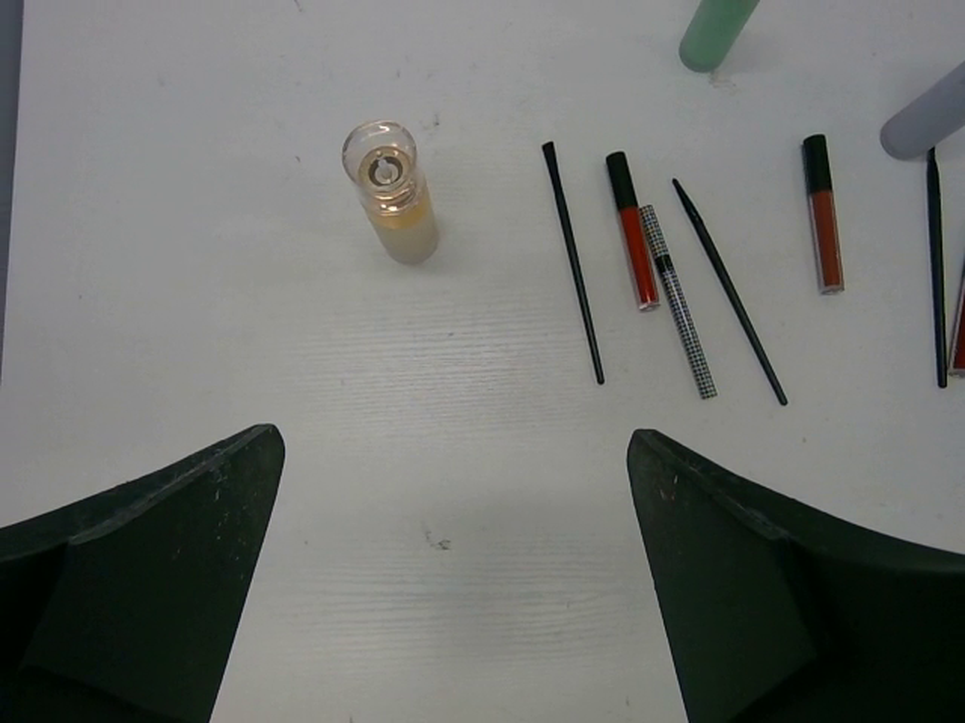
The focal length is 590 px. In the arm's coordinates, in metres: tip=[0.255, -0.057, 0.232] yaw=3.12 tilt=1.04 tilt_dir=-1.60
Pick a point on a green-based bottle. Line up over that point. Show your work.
Green-based bottle: at (718, 21)
Spot straight below the gripper: (465, 453)
Gap right in the picture ≈ 0.151 m
Gap up in the picture ≈ 0.255 m
Picture right, in the arm's axes = (cos(yaw), sin(yaw)) = (cos(3.12), sin(3.12)) = (-1.000, 0.022)
Picture up, in the arm's axes = (-sin(yaw), cos(yaw)) = (-0.022, -1.000)
Move = gap right × picture right + gap up × picture up = 0.151 × (-1.000, 0.022) + 0.255 × (-0.022, -1.000) = (-0.157, -0.252) m
Goal = tip + move = (0.255, -0.057) + (-0.157, -0.252) = (0.098, -0.309) m
Length of the move = √((-0.157)² + (-0.252)²) = 0.297 m
Lined up before the move (within 0.02 m)? 0.297 ≥ 0.02, so no
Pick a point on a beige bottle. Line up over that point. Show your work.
Beige bottle: at (380, 158)
Spot straight below the gripper: (465, 453)
Gap right in the picture ≈ -0.039 m
Gap up in the picture ≈ 0.134 m
Picture right, in the arm's axes = (cos(yaw), sin(yaw)) = (cos(3.12), sin(3.12)) = (-1.000, 0.022)
Picture up, in the arm's axes = (-sin(yaw), cos(yaw)) = (-0.022, -1.000)
Move = gap right × picture right + gap up × picture up = -0.039 × (-1.000, 0.022) + 0.134 × (-0.022, -1.000) = (0.036, -0.135) m
Goal = tip + move = (0.255, -0.057) + (0.036, -0.135) = (0.291, -0.192) m
Length of the move = √(0.036² + (-0.135)²) = 0.140 m
Lined up before the move (within 0.02 m)? 0.140 ≥ 0.02, so no
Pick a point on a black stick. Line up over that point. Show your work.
Black stick: at (548, 146)
Spot straight below the gripper: (465, 453)
Gap right in the picture ≈ 0.053 m
Gap up in the picture ≈ 0.199 m
Picture right, in the arm's axes = (cos(yaw), sin(yaw)) = (cos(3.12), sin(3.12)) = (-1.000, 0.022)
Picture up, in the arm's axes = (-sin(yaw), cos(yaw)) = (-0.022, -1.000)
Move = gap right × picture right + gap up × picture up = 0.053 × (-1.000, 0.022) + 0.199 × (-0.022, -1.000) = (-0.057, -0.198) m
Goal = tip + move = (0.255, -0.057) + (-0.057, -0.198) = (0.198, -0.255) m
Length of the move = √((-0.057)² + (-0.198)²) = 0.206 m
Lined up before the move (within 0.02 m)? 0.206 ≥ 0.02, so no
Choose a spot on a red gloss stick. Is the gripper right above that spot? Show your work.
Red gloss stick: at (624, 196)
Spot straight below the gripper: (465, 453)
Gap right in the picture ≈ 0.101 m
Gap up in the picture ≈ 0.161 m
Picture right, in the arm's axes = (cos(yaw), sin(yaw)) = (cos(3.12), sin(3.12)) = (-1.000, 0.022)
Picture up, in the arm's axes = (-sin(yaw), cos(yaw)) = (-0.022, -1.000)
Move = gap right × picture right + gap up × picture up = 0.101 × (-1.000, 0.022) + 0.161 × (-0.022, -1.000) = (-0.105, -0.159) m
Goal = tip + move = (0.255, -0.057) + (-0.105, -0.159) = (0.150, -0.216) m
Length of the move = √((-0.105)² + (-0.159)²) = 0.191 m
Lined up (within 0.02 m)? 0.191 ≥ 0.02, so no
